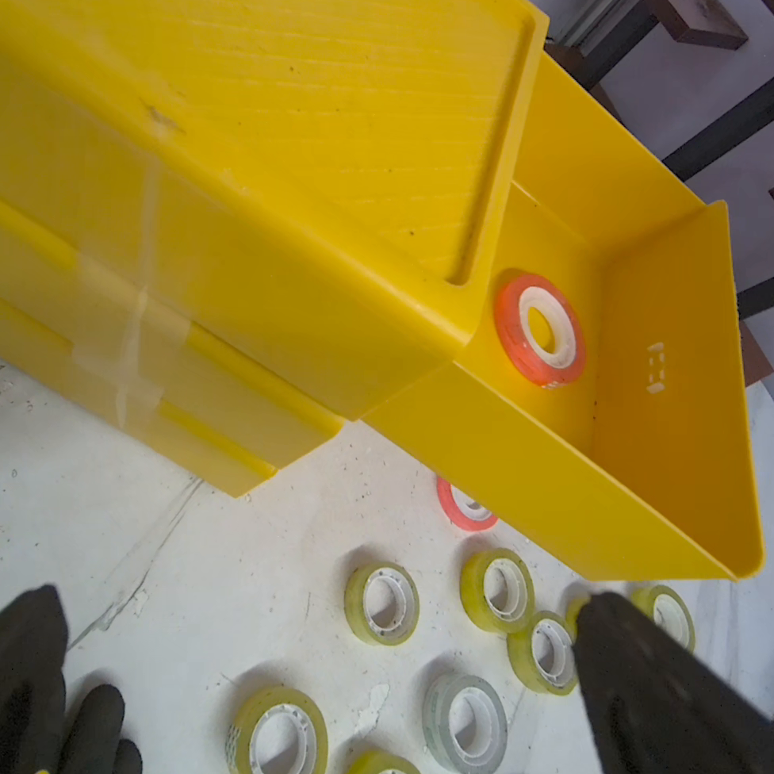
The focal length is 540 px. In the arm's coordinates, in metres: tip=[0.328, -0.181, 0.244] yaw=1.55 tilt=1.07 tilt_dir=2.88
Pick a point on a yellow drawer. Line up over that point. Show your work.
Yellow drawer: at (136, 343)
Going straight down, the gripper lands at: (147, 655)
Gap right in the picture ≈ -0.038 m
Gap up in the picture ≈ 0.095 m
Picture right, in the arm's axes = (cos(yaw), sin(yaw)) = (cos(1.55), sin(1.55)) = (0.021, 1.000)
Picture up, in the arm's axes = (-sin(yaw), cos(yaw)) = (-1.000, 0.021)
Move = gap right * picture right + gap up * picture up = -0.038 * (0.021, 1.000) + 0.095 * (-1.000, 0.021) = (-0.096, -0.036) m
Goal = tip + move = (0.328, -0.181) + (-0.096, -0.036) = (0.232, -0.217) m
Distance to move = sqrt((-0.096)^2 + (-0.036)^2) = 0.103 m
Already lined up (within 0.02 m)? 0.103 >= 0.02, so no
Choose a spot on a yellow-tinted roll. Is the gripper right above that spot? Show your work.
Yellow-tinted roll: at (548, 674)
Going straight down, the gripper lands at: (147, 655)
Gap right in the picture ≈ 0.255 m
Gap up in the picture ≈ -0.009 m
Picture right, in the arm's axes = (cos(yaw), sin(yaw)) = (cos(1.55), sin(1.55)) = (0.021, 1.000)
Picture up, in the arm's axes = (-sin(yaw), cos(yaw)) = (-1.000, 0.021)
Move = gap right * picture right + gap up * picture up = 0.255 * (0.021, 1.000) + (-0.009) * (-1.000, 0.021) = (0.014, 0.255) m
Goal = tip + move = (0.328, -0.181) + (0.014, 0.255) = (0.342, 0.074) m
Distance to move = sqrt(0.014^2 + 0.255^2) = 0.255 m
Lined up (within 0.02 m)? 0.255 >= 0.02, so no
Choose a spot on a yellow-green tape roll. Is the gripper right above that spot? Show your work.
Yellow-green tape roll: at (278, 737)
Going straight down, the gripper lands at: (147, 655)
Gap right in the picture ≈ 0.073 m
Gap up in the picture ≈ -0.033 m
Picture right, in the arm's axes = (cos(yaw), sin(yaw)) = (cos(1.55), sin(1.55)) = (0.021, 1.000)
Picture up, in the arm's axes = (-sin(yaw), cos(yaw)) = (-1.000, 0.021)
Move = gap right * picture right + gap up * picture up = 0.073 * (0.021, 1.000) + (-0.033) * (-1.000, 0.021) = (0.035, 0.072) m
Goal = tip + move = (0.328, -0.181) + (0.035, 0.072) = (0.363, -0.109) m
Distance to move = sqrt(0.035^2 + 0.072^2) = 0.080 m
Lined up (within 0.02 m)? 0.080 >= 0.02, so no
